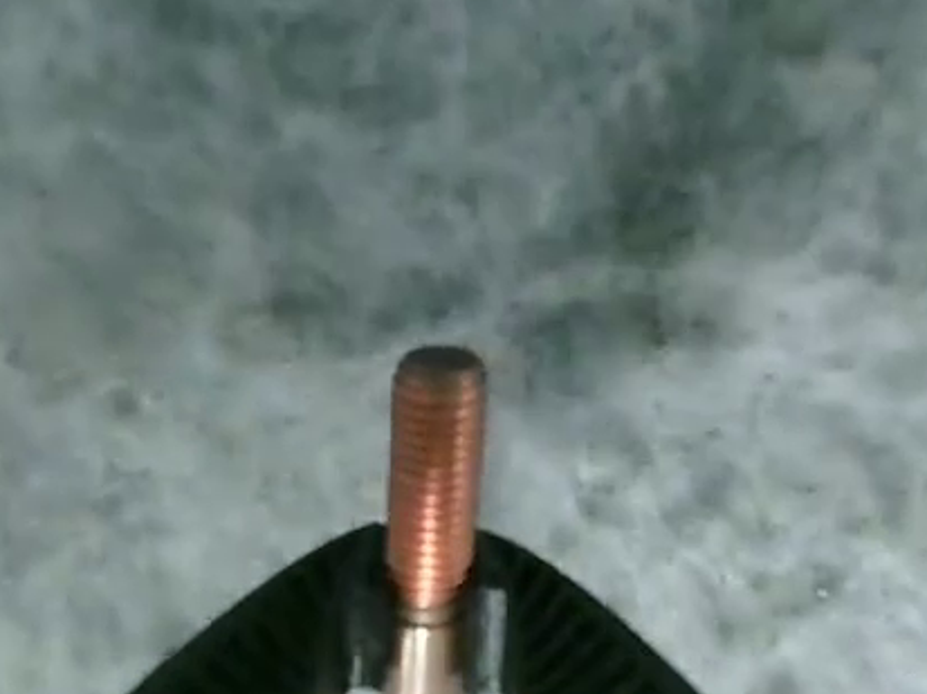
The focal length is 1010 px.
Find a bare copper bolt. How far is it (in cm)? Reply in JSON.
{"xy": [441, 380], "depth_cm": 10.6}
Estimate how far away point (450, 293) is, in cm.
13.0
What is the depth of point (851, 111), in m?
0.12
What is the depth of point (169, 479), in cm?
13.7
